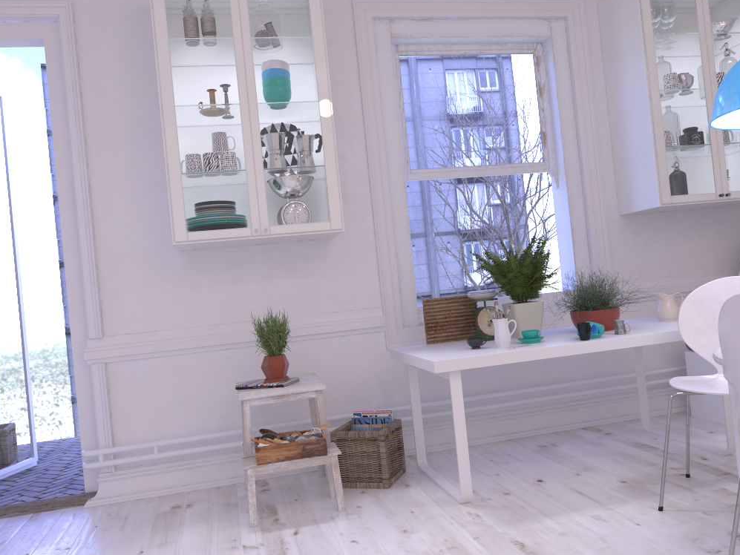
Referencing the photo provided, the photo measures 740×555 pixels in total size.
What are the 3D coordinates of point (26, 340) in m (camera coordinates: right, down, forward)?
(-2.19, 0.40, 4.22)

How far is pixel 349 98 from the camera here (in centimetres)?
370

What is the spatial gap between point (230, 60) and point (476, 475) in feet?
7.60

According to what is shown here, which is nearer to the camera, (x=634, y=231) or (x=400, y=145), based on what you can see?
(x=400, y=145)

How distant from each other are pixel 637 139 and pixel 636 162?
14cm

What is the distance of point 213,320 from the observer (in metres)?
3.50

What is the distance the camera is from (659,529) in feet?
7.58

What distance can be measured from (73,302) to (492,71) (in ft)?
9.04

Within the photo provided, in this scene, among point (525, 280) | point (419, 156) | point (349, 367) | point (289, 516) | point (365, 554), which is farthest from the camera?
point (419, 156)

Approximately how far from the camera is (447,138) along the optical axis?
3975 millimetres

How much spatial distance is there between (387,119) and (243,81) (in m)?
0.93

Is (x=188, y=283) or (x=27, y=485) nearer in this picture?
(x=188, y=283)

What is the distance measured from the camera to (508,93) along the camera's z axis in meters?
4.07

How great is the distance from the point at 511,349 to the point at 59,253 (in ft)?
16.9

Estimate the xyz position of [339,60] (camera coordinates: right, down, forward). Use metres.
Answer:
(-0.17, -1.22, 3.69)

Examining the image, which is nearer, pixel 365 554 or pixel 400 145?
pixel 365 554

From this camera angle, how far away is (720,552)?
2.09m

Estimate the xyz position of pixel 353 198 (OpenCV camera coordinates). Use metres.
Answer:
(-0.09, -0.44, 3.68)

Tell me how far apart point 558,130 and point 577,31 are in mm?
613

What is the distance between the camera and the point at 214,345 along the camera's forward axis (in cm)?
347

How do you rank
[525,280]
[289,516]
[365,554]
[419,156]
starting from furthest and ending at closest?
[419,156]
[525,280]
[289,516]
[365,554]

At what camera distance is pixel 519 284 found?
10.6ft

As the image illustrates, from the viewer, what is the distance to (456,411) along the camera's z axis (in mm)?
2747
